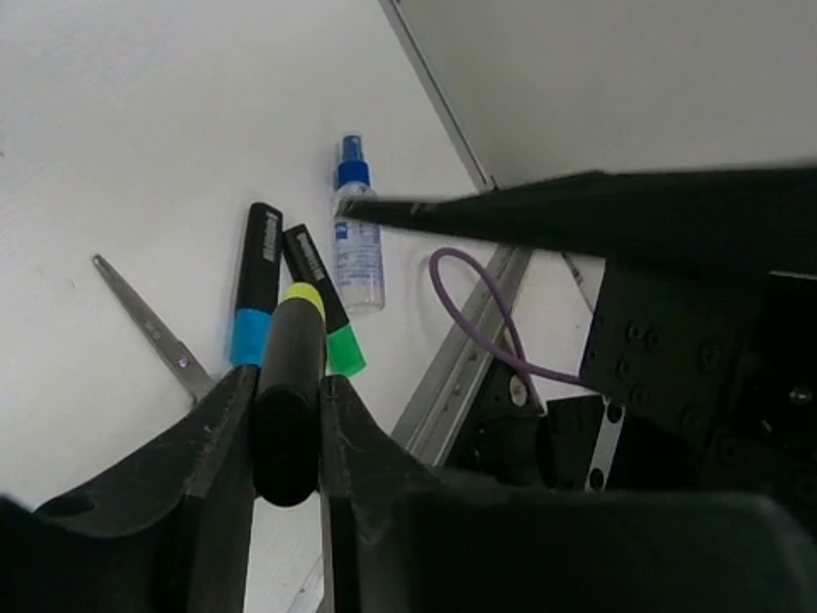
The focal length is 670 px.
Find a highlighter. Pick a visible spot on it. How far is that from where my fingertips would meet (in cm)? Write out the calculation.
Where the fingertips would meet: at (287, 383), depth ≈ 14.9 cm
Highlighter: at (302, 254), depth ≈ 42.3 cm
Forward = object depth - fingertip depth = 42.3 - 14.9 = 27.4 cm
Right of the fingertips ≈ -0.1 cm
Down from the fingertips ≈ -5.1 cm
Distance = √(forward² + right² + down²) = √(27.4² + (-0.1)² + (-5.1)²) = 27.9 cm
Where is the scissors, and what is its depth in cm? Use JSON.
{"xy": [170, 347], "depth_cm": 35.1}
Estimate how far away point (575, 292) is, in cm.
76.7
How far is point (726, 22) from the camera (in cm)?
56.0
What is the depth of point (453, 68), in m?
0.673
